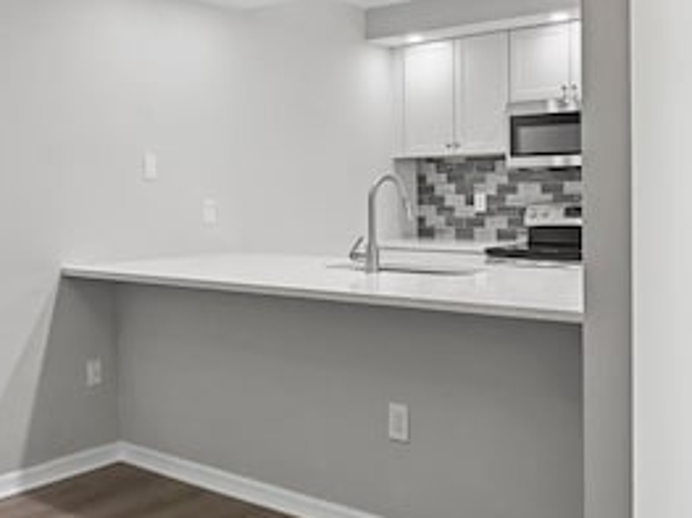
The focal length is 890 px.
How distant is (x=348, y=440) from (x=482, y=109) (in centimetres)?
263

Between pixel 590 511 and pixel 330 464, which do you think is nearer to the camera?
pixel 590 511

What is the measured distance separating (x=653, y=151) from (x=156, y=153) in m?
2.44

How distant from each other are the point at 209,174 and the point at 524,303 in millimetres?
2359

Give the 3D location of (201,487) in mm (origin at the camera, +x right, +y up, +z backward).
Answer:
(-600, -933, -3687)

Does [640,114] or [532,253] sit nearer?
[640,114]

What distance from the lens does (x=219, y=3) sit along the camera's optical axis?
14.2ft

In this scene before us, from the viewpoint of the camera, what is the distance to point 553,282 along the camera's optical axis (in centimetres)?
295

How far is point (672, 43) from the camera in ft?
8.19

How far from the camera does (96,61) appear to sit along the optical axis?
12.6 ft

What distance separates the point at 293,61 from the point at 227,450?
2.22 m

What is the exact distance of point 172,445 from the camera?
386cm

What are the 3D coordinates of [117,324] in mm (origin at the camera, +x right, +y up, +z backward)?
(-1049, -296, -4024)

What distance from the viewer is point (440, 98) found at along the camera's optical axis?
539cm

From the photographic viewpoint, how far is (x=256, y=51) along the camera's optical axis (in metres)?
4.59

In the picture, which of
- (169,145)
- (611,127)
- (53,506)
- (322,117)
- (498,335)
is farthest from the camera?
(322,117)

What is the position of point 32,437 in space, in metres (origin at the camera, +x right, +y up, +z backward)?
(-1.31, -0.74, -3.69)

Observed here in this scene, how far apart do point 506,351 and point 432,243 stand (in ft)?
8.69

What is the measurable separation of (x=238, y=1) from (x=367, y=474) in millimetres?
2390

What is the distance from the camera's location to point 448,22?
5.04 meters

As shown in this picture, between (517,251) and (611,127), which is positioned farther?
(517,251)

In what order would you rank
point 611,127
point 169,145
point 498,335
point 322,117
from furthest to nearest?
point 322,117 > point 169,145 > point 498,335 > point 611,127

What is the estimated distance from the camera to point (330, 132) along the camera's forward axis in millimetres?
5105
